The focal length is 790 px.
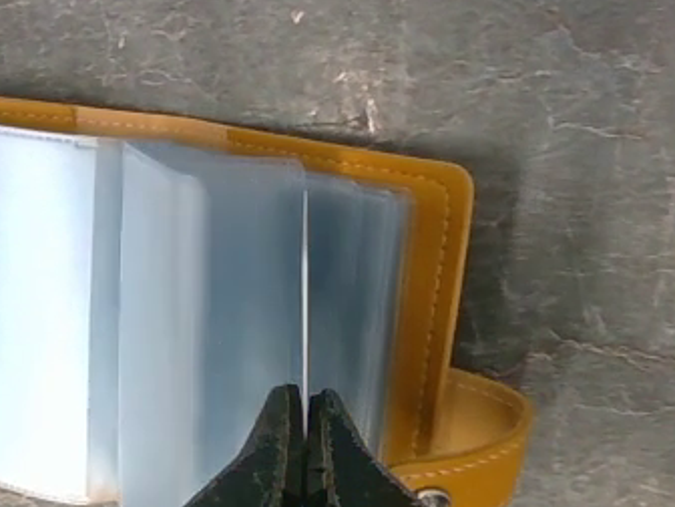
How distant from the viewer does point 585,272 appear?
16.7cm

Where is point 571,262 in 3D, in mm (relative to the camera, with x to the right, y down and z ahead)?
(49, 2, 168)

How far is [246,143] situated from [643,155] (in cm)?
8.5

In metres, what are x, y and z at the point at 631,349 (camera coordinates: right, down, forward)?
(0.062, 0.020, 0.167)

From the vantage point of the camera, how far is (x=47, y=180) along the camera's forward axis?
181mm

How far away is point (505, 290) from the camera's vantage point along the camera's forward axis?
173 mm

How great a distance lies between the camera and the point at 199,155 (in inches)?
6.93

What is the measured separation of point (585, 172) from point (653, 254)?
2.2 centimetres

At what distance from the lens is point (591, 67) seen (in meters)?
0.16

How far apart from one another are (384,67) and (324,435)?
0.288ft

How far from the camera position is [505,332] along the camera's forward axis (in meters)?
0.17

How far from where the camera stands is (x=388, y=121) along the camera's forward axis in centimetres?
17.4

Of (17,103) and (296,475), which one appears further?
(17,103)

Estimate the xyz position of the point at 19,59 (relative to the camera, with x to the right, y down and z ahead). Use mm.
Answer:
(-80, -48, 199)

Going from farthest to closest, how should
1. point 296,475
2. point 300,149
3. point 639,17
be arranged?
1. point 300,149
2. point 639,17
3. point 296,475

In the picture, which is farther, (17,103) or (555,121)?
(17,103)

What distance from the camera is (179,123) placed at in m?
0.19

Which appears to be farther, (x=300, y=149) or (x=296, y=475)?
(x=300, y=149)

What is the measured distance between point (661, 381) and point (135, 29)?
0.467 ft

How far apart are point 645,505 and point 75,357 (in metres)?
0.14

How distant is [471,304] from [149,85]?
9.1 cm

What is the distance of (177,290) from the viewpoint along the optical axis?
0.573ft

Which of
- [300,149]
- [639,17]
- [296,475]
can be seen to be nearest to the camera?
[296,475]
